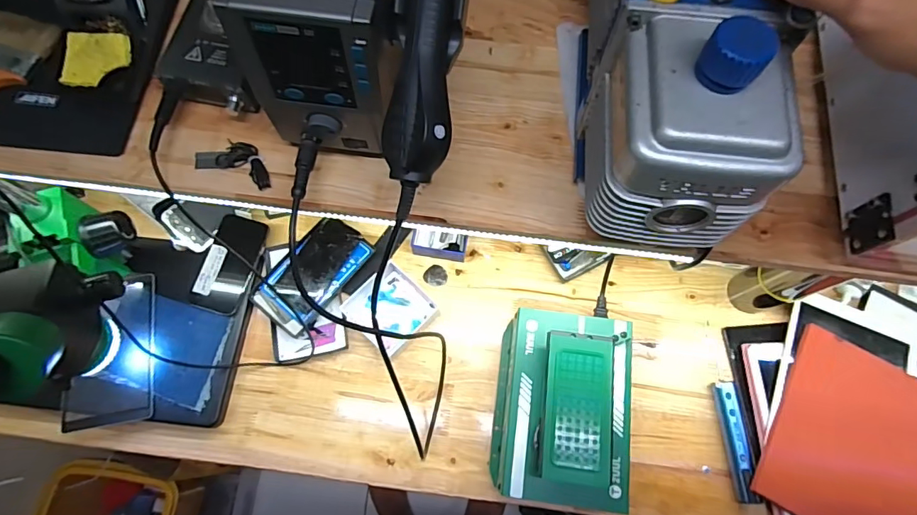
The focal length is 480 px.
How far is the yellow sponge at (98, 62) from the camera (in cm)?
46.5
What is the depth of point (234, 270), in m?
0.71
